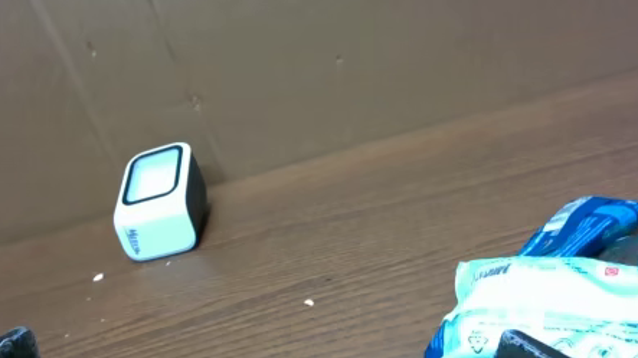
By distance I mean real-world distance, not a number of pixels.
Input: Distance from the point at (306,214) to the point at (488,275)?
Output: Just about 265 mm.
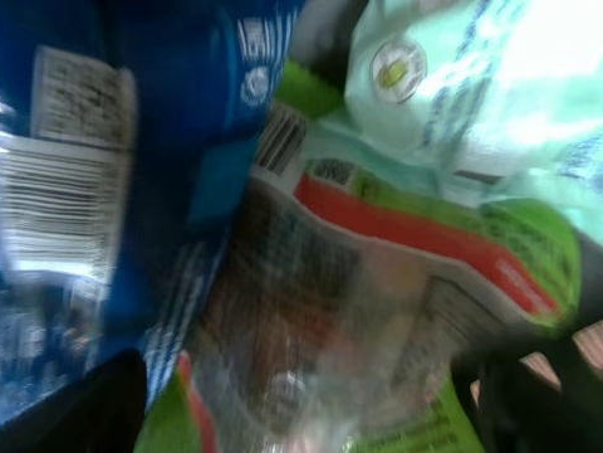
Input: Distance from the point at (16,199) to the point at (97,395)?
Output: Just about 45 mm.
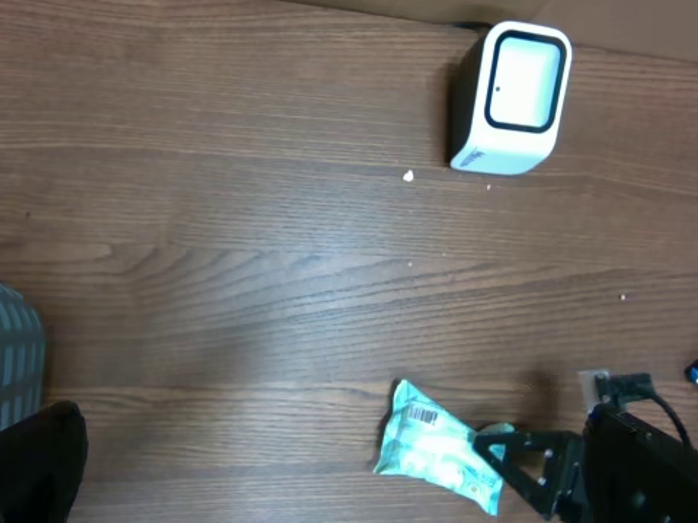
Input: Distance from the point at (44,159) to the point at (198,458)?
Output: Just about 297 mm.
